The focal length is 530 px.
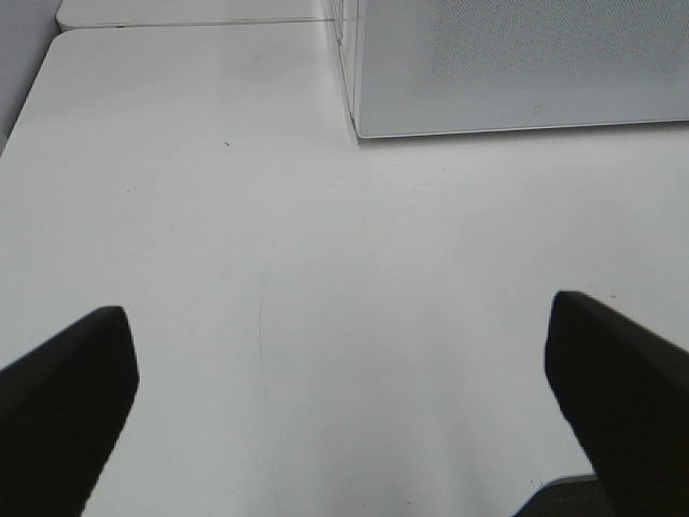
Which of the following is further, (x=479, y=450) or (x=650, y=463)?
(x=479, y=450)

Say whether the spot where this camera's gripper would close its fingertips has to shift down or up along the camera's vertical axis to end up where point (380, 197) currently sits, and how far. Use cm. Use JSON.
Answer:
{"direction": "up", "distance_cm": 6.7}

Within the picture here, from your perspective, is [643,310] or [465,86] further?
[465,86]

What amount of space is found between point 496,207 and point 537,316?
0.12 metres

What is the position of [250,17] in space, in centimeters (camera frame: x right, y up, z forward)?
(-12.0, 28.3, 69.8)

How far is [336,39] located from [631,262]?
0.42 meters

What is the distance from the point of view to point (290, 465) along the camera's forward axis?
0.34 meters

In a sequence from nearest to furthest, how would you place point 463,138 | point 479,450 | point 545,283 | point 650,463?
point 650,463, point 479,450, point 545,283, point 463,138

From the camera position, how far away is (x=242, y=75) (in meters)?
0.62

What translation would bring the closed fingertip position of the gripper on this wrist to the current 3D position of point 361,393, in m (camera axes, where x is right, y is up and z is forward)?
(0.013, -0.080, 0.254)

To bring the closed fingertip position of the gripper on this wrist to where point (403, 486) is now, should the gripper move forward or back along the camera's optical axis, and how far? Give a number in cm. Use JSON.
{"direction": "forward", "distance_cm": 21.6}

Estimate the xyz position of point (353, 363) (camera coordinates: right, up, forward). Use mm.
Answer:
(8, -94, 389)

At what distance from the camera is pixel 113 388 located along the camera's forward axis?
4.37 inches

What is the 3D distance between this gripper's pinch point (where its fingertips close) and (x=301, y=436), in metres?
0.26

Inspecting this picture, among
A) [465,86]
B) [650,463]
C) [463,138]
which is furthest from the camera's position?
[463,138]

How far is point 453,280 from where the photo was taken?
437 millimetres

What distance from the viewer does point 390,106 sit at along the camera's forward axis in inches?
19.43

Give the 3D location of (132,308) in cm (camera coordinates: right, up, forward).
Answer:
(-16.3, -5.7, 41.6)

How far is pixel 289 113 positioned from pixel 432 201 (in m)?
0.19

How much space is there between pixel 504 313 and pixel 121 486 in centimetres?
29.3

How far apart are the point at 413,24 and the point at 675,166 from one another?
30.4 centimetres

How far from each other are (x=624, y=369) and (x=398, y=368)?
11.87 inches

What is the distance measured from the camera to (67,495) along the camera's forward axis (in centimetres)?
9.4

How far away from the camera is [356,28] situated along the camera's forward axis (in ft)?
1.44

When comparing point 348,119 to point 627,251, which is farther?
point 348,119

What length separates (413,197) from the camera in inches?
19.55

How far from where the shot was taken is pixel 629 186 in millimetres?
509
